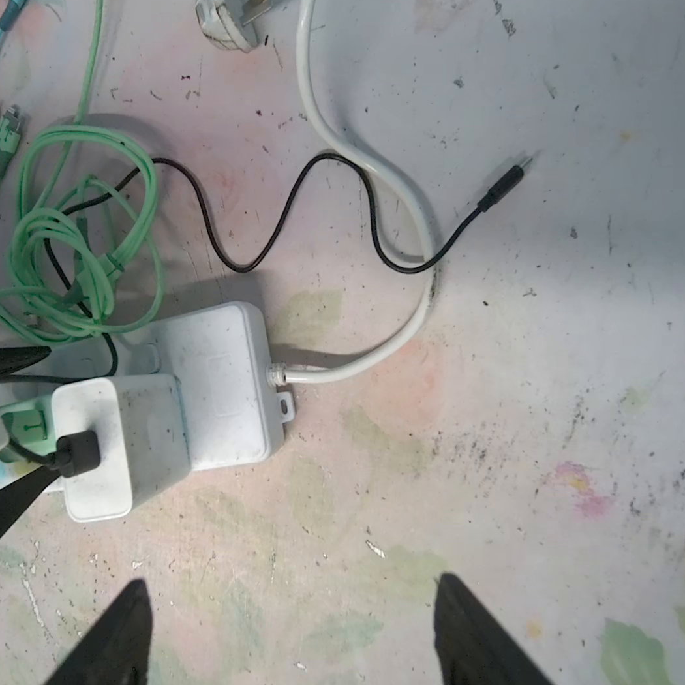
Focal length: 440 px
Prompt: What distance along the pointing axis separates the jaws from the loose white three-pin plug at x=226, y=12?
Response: Around 220 millimetres forward.

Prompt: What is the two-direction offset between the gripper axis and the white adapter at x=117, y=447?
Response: You'd move 68 millimetres to the left and 29 millimetres down.

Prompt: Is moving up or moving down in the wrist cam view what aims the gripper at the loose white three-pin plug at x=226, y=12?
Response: Shift up.

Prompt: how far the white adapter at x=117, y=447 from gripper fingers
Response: The gap is 113 millimetres.

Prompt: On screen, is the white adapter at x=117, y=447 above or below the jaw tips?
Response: The white adapter at x=117, y=447 appears above the jaw tips in the image.

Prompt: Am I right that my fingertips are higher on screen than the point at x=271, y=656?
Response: Yes.

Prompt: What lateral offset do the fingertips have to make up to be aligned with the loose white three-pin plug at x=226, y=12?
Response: My estimate is 28 millimetres to the left.

